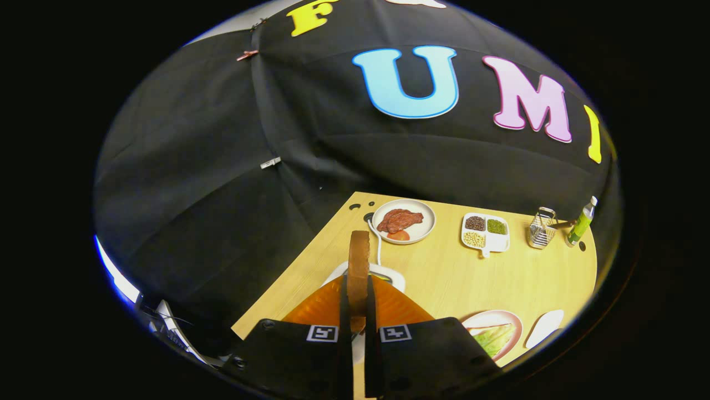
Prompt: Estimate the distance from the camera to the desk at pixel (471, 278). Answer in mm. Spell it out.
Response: Three hundred fifty-five millimetres

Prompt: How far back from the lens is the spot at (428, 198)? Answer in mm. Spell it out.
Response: Six hundred ninety-two millimetres

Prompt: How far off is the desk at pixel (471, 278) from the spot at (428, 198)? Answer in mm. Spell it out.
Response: Four hundred fifteen millimetres

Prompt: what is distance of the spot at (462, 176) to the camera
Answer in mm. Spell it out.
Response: Five hundred sixty-six millimetres

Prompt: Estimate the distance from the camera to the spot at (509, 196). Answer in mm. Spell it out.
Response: Five hundred eight millimetres

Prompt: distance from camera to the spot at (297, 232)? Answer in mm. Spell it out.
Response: Nine hundred nine millimetres

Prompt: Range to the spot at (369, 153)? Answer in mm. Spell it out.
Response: Six hundred seventy-nine millimetres

